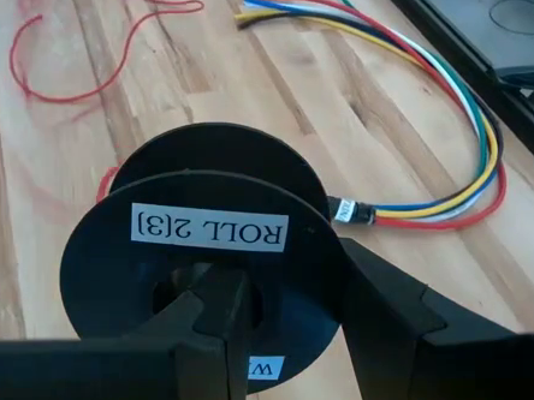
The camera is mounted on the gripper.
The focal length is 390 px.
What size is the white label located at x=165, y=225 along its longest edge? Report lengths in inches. 1.4 inches.
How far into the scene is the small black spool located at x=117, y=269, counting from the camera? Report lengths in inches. 3.6 inches.
